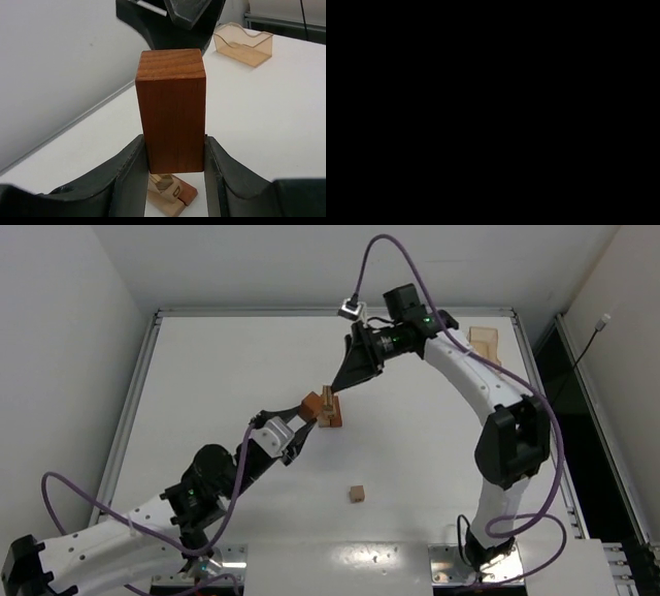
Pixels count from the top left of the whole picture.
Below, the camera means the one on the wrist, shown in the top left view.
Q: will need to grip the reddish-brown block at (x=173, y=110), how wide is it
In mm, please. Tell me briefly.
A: To grasp the reddish-brown block at (x=173, y=110), the gripper must open about 31 millimetres.
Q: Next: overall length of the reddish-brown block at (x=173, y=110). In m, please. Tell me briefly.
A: The span of the reddish-brown block at (x=173, y=110) along its longest direction is 0.067 metres.
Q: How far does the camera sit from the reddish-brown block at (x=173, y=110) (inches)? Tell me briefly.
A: From the lens, the reddish-brown block at (x=173, y=110) is about 4.8 inches away.
